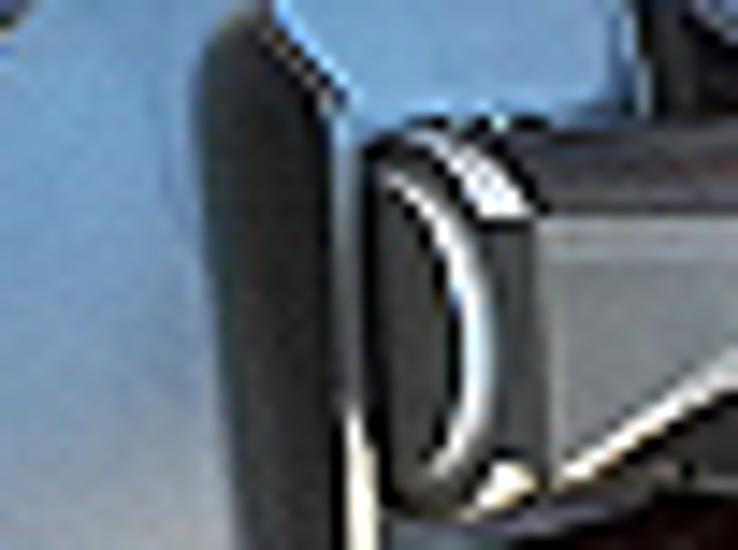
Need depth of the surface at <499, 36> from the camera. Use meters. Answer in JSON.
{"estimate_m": 0.539}

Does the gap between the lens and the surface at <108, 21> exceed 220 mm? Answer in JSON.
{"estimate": true}

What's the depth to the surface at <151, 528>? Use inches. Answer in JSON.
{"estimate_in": 16.7}

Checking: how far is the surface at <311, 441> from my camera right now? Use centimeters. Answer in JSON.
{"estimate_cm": 45.0}

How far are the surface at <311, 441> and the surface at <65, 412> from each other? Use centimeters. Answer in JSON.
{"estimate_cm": 8.7}

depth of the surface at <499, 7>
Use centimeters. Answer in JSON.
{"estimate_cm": 54.1}

